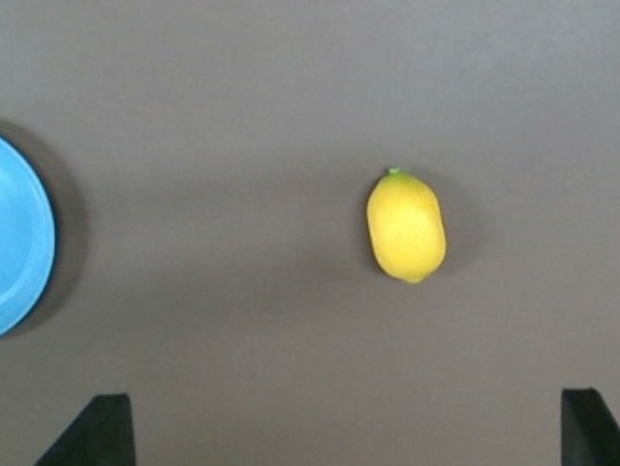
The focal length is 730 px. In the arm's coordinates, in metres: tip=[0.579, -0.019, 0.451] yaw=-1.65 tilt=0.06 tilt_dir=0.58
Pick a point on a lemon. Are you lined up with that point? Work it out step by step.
Lemon: at (403, 207)
Spot straight below the gripper: (397, 174)
Gap right in the picture ≈ 0.004 m
Gap up in the picture ≈ -0.023 m
Picture right, in the arm's axes = (cos(yaw), sin(yaw)) = (cos(-1.65), sin(-1.65)) = (-0.079, -0.997)
Picture up, in the arm's axes = (-sin(yaw), cos(yaw)) = (0.997, -0.079)
Move = gap right × picture right + gap up × picture up = 0.004 × (-0.079, -0.997) + (-0.023) × (0.997, -0.079) = (-0.023, -0.002) m
New position = tip + move = (0.579, -0.019) + (-0.023, -0.002) = (0.556, -0.021) m
Length of the move = √((-0.023)² + (-0.002)²) = 0.023 m
Lined up (within 0.02 m)? 0.023 ≥ 0.02, so no
